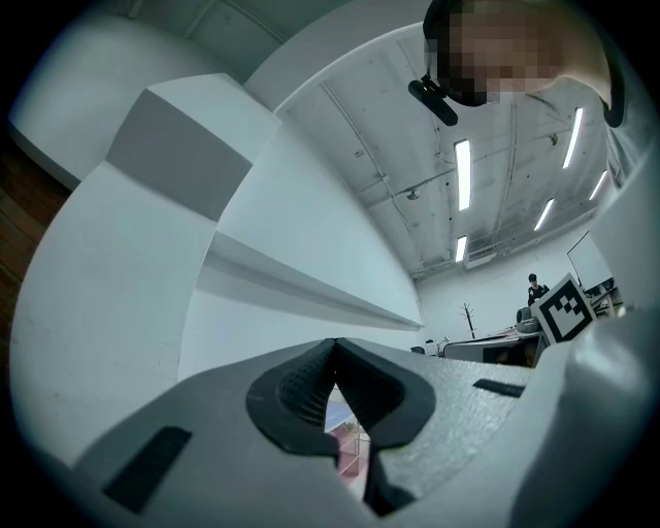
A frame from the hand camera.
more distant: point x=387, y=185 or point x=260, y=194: Point x=387, y=185
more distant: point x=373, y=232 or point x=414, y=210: Point x=414, y=210
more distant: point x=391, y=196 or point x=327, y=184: Point x=391, y=196
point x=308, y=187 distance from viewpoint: 105 cm
